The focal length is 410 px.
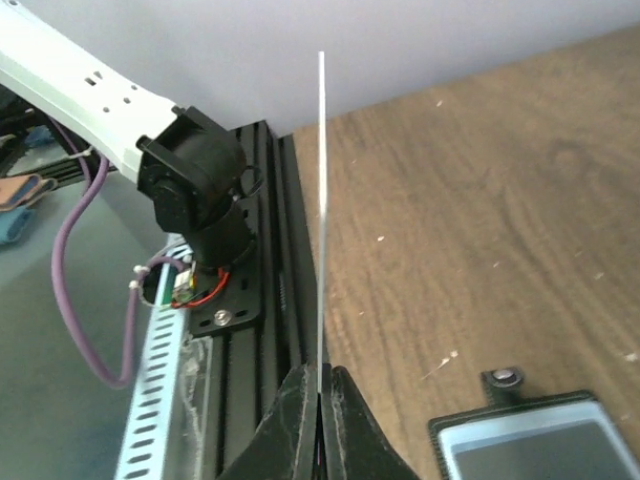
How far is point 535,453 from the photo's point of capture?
23.5 centimetres

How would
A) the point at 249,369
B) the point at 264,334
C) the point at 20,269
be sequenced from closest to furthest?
1. the point at 249,369
2. the point at 264,334
3. the point at 20,269

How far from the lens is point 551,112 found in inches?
18.82

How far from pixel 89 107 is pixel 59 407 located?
26.0cm

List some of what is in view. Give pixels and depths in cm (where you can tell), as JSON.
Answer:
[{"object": "black frame rail", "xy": [294, 253], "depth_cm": 42.3}, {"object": "thin white card", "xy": [321, 201]}]

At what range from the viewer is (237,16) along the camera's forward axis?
1.836 feet

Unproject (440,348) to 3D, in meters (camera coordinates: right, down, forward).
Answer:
(0.090, 0.081, 0.306)

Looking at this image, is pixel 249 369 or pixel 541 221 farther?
pixel 541 221

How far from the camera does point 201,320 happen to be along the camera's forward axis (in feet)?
1.224

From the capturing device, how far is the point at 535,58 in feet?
1.899

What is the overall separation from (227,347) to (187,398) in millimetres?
53

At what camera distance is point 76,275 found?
49.0cm

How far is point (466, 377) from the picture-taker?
0.285 m

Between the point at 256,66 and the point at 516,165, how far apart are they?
15.48 inches

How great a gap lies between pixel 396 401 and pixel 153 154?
257mm

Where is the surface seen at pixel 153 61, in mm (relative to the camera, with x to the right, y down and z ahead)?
(-240, -258, 585)

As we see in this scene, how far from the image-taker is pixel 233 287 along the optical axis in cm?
39.2

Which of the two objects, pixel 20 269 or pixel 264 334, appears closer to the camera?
pixel 264 334
